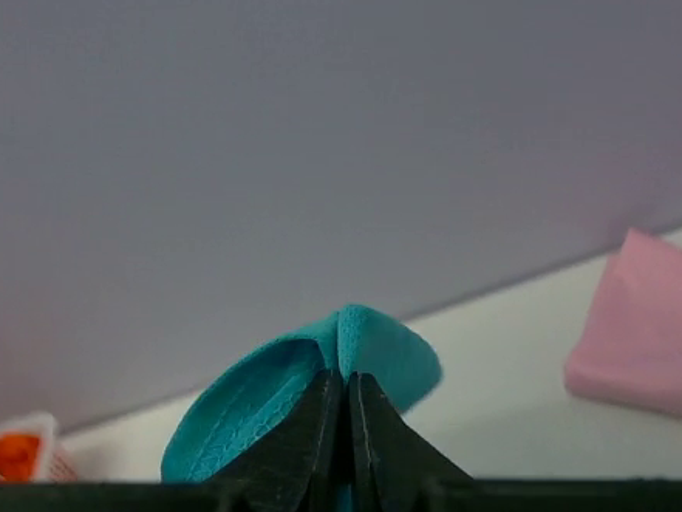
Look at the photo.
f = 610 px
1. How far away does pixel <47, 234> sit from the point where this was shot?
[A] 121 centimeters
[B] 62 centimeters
B
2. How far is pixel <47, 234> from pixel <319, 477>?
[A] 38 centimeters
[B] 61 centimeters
B
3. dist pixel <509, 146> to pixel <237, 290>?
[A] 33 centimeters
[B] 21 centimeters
A
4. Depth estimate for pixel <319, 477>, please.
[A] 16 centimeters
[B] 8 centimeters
B
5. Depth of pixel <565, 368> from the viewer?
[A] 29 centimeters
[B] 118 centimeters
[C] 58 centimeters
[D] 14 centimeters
C
